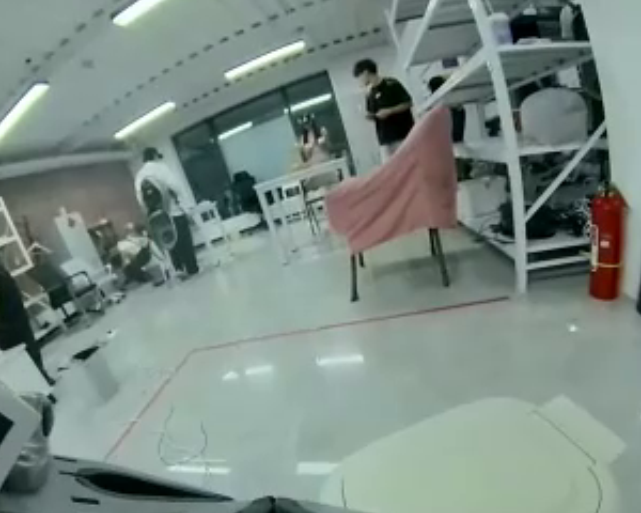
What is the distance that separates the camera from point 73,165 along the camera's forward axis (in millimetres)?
4282

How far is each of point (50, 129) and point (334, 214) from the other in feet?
15.03

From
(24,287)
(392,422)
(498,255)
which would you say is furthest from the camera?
(24,287)

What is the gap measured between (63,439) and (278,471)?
46.59 inches

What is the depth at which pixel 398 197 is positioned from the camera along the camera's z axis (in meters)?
1.56

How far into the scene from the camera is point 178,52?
12.125 ft

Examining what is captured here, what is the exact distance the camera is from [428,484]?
25.4 centimetres

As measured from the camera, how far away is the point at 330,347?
1296mm

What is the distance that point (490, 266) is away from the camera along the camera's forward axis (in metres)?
1.68

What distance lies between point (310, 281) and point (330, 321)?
0.70 m

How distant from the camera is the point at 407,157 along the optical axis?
149.6 centimetres

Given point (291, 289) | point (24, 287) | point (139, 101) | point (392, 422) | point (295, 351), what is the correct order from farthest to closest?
point (139, 101) > point (24, 287) > point (291, 289) > point (295, 351) > point (392, 422)

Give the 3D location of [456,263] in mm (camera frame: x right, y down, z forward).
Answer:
(774, 21, 1836)

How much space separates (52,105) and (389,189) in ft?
13.88

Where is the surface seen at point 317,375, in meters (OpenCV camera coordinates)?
(-0.006, 0.430, 1.128)

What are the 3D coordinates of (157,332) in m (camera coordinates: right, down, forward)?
(-1.192, 0.514, 2.126)

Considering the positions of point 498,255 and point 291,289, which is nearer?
point 498,255

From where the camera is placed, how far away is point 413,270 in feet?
6.25

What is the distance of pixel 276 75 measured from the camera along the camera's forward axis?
4.98 metres

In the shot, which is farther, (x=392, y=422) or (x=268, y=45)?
(x=268, y=45)

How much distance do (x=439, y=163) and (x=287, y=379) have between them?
3.841ft

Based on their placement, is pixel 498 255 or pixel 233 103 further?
pixel 233 103

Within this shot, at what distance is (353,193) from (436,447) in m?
1.39
